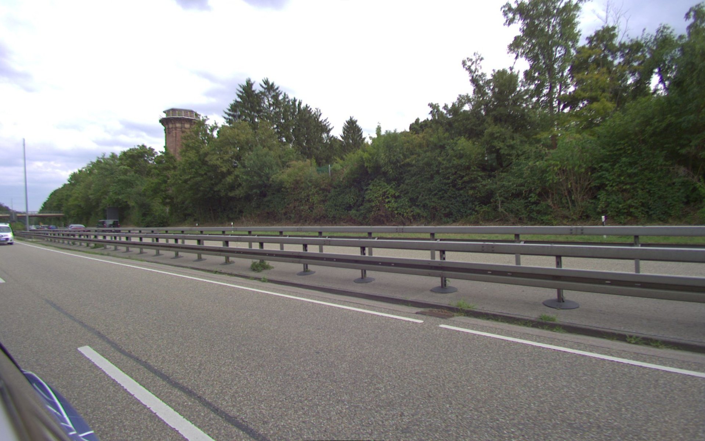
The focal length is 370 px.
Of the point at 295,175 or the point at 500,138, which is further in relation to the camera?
the point at 295,175

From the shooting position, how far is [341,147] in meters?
73.9

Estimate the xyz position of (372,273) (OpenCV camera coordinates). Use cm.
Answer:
(61, 129, 889)

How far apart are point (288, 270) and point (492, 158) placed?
73.3 ft

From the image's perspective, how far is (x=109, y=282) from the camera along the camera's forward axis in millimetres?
9412

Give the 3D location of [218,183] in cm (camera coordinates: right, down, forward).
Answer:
(-1566, -423, 4466)

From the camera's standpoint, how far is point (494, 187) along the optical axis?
910 inches

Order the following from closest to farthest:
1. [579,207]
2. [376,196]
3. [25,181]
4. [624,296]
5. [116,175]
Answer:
[624,296] → [579,207] → [376,196] → [25,181] → [116,175]

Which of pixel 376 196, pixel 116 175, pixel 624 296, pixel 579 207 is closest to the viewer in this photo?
pixel 624 296

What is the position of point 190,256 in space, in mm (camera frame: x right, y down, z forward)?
(-6486, 1485, 15131)

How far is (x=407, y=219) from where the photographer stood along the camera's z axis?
27431mm

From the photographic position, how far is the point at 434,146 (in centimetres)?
2733

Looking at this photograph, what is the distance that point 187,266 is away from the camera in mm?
12382

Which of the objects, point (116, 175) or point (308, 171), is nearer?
point (308, 171)

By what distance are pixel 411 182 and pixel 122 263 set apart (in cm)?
1910

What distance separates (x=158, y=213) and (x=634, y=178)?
70653 millimetres

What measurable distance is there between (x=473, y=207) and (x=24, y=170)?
63.6 m

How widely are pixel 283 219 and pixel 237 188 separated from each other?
421 inches

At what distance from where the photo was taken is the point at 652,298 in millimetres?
5557

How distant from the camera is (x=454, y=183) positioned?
28216mm

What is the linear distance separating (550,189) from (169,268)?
20687mm

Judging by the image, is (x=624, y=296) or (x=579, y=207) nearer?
(x=624, y=296)

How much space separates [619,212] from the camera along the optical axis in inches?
745
